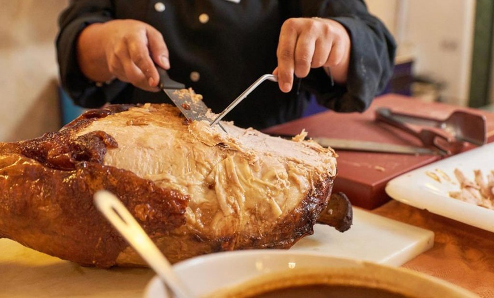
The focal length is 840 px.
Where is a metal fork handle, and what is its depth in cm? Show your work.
Position in the image: (244, 95)
Opposite edges: (210, 124), (273, 74)
Size in the image = √((273 - 210)² + (124 - 74)²) = 80 px
Real size ≈ 10.2 cm
Depth = focal length · real size / size in the image = 840 · 10.2 / 80 = 107.1 cm
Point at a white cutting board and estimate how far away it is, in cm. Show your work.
Position in the image: (371, 239)
Opposite edges: (290, 248), (433, 240)
Size in the image = √((433 - 290)² + (248 - 240)²) = 143 px
Real size ≈ 18.3 cm
Depth = focal length · real size / size in the image = 840 · 18.3 / 143 = 107.5 cm
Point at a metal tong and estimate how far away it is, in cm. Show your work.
Position in the image: (439, 129)
Opposite edges: (376, 119), (485, 136)
Size in the image = √((485 - 376)² + (136 - 119)²) = 110 px
Real size ≈ 18.8 cm
Depth = focal length · real size / size in the image = 840 · 18.8 / 110 = 143.6 cm
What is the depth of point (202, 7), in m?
1.443
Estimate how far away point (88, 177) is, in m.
0.941
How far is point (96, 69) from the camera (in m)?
1.421
